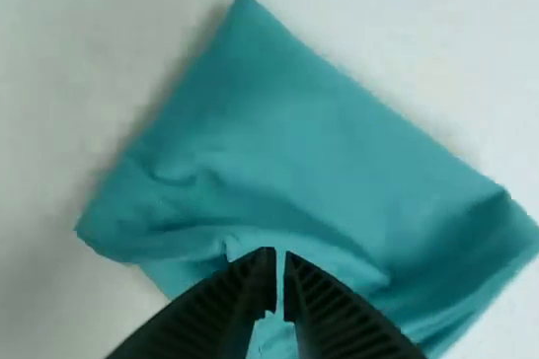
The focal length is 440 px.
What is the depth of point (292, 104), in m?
0.209
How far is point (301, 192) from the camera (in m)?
0.215
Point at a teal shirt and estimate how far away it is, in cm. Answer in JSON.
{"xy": [300, 180], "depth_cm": 21.4}
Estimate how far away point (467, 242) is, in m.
0.215
